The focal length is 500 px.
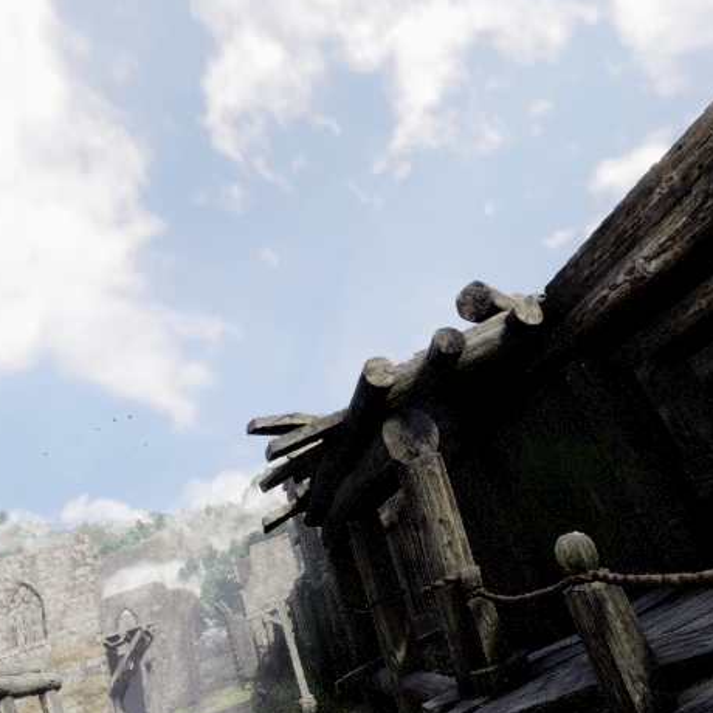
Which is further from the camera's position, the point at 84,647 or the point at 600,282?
the point at 84,647

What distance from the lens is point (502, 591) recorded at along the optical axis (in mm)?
7299

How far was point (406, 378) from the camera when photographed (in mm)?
4710

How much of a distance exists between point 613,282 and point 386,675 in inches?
208

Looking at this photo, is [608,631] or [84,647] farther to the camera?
[84,647]

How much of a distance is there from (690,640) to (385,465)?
2.63m

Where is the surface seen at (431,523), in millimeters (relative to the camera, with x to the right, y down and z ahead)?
(620, 1392, 4031)

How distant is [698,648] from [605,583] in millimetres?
605

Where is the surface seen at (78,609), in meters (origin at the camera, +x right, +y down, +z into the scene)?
(-13.37, 12.25, 22.92)

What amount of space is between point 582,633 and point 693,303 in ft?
9.17

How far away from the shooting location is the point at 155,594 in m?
44.6

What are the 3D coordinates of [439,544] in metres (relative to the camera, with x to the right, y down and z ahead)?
(0.67, 1.54, 3.94)

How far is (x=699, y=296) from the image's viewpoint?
3.83 m

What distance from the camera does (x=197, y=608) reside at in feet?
148

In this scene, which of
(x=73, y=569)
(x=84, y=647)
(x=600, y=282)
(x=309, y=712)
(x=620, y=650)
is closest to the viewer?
(x=620, y=650)

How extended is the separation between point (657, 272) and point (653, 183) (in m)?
0.70

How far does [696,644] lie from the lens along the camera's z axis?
2.40m

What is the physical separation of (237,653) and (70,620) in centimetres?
2571

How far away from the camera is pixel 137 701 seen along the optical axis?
39.9 m

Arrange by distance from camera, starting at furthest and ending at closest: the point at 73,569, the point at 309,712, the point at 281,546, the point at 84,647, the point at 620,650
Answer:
the point at 281,546 > the point at 73,569 > the point at 84,647 > the point at 309,712 > the point at 620,650

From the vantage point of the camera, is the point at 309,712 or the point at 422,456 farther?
the point at 309,712

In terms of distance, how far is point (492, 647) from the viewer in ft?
11.4

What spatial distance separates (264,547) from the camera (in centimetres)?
4922
